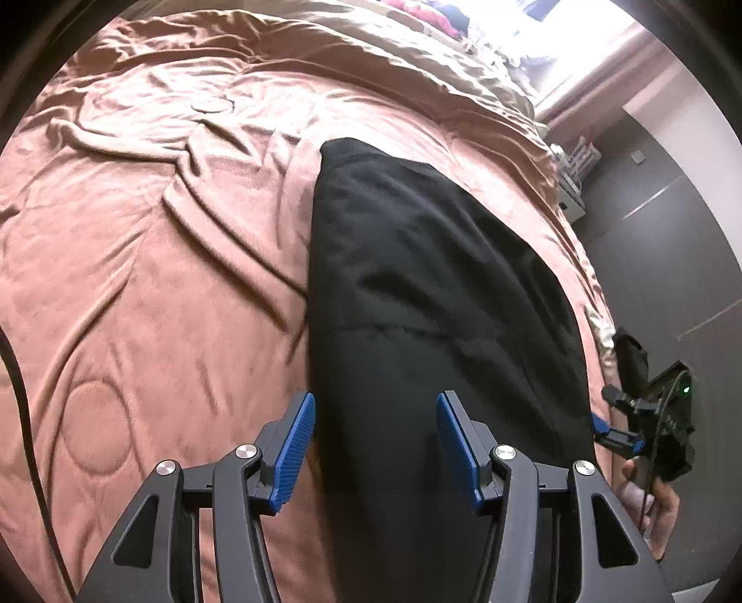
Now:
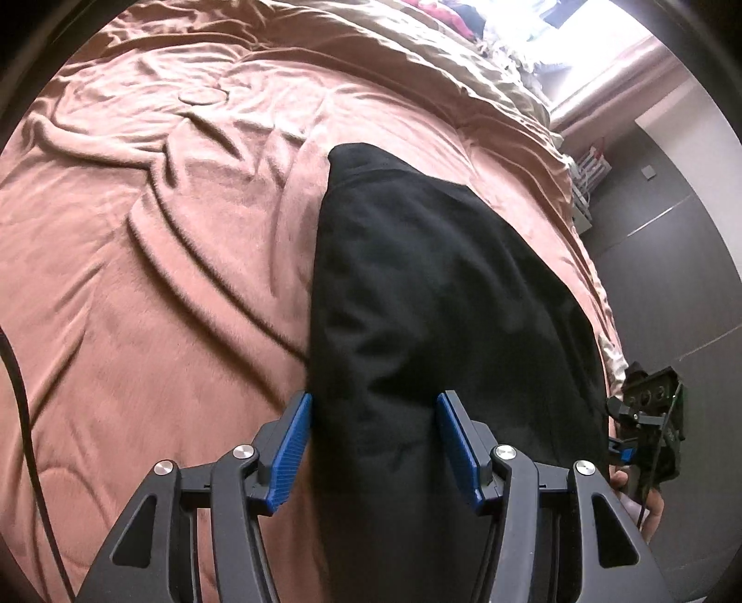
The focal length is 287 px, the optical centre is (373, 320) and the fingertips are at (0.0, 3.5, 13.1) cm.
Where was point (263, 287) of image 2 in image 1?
[271, 243]
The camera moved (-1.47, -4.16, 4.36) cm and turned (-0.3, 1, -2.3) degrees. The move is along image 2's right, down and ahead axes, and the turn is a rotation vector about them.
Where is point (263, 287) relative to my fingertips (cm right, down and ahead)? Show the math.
Match in image 1: (271, 243)
Lens distortion: too large to triangulate
Estimated depth ≈ 14.8 cm
Right of the camera ≈ -6.0 cm
Down from the camera ≈ -1.8 cm
From the fingertips = (right, down, depth) - fingertips = (-6.0, -1.8, 14.8) - (0.0, 3.5, 13.1) = (-6.0, -5.3, 1.7) cm
Would the fingertips close on that exact spot? no
